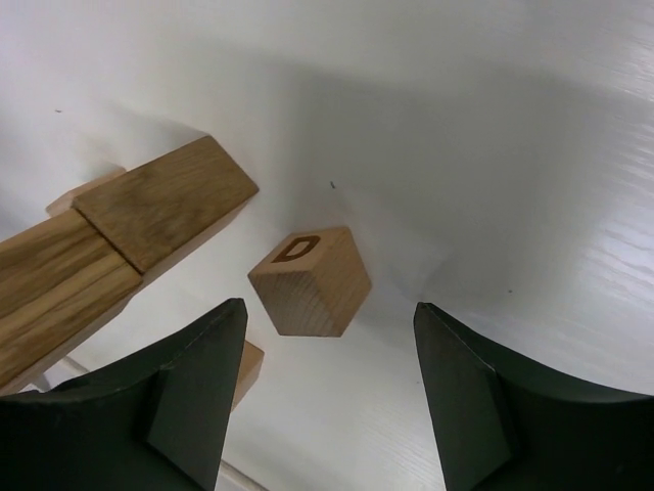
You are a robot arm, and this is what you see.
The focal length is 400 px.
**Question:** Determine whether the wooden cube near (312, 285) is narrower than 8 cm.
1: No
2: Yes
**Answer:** 2

